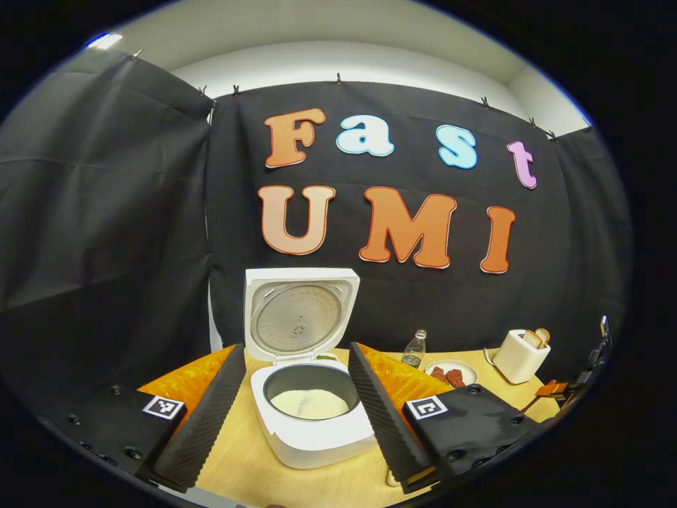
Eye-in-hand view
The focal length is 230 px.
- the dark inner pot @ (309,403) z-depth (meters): 0.41
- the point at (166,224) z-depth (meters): 0.66
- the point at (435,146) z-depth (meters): 0.78
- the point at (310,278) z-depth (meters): 0.40
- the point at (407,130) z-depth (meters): 0.78
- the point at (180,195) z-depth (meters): 0.72
